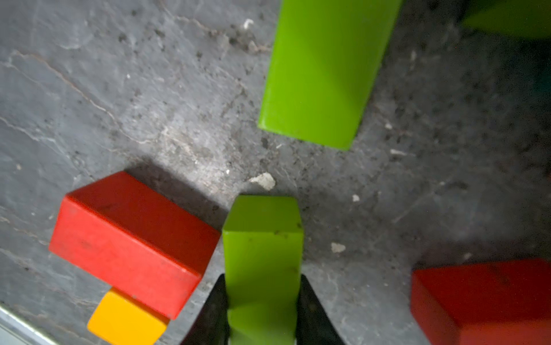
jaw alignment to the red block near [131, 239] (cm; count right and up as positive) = [-5.3, 3.3]
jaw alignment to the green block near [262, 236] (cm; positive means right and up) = [-0.2, 3.7]
